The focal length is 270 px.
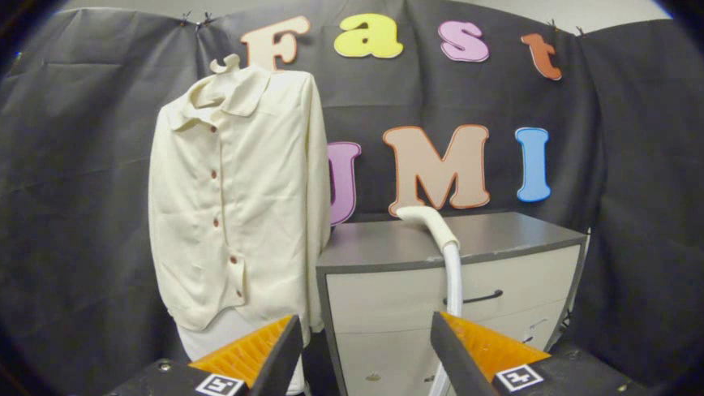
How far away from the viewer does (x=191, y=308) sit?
468mm

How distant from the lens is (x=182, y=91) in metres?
0.709

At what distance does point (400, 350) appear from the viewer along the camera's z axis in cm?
43.9

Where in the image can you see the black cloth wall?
(654, 193)

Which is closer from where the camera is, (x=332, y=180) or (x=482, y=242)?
(x=482, y=242)

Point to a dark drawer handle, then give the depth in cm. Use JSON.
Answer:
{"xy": [491, 296], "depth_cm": 38.6}

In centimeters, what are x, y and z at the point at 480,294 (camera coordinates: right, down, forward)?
(22.5, 19.4, 40.0)

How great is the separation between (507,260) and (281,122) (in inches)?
18.91

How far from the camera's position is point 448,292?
37.4 centimetres

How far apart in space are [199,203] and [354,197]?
0.489m

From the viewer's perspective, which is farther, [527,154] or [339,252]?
[527,154]

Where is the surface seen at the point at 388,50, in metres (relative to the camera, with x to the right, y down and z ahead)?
(0.113, -0.575, 0.767)

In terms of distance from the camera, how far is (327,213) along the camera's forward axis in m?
0.525

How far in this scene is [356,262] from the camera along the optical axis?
16.17 inches

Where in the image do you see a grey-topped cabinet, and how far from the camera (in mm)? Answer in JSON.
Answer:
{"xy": [427, 290], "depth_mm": 405}

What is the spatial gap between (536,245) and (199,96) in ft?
2.484

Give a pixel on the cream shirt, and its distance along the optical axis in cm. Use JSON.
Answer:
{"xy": [236, 193], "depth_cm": 45.1}

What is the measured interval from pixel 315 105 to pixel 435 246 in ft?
1.224

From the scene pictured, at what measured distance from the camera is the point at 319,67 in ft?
2.567

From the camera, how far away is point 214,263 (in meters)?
0.455

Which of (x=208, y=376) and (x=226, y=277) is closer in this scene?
(x=208, y=376)
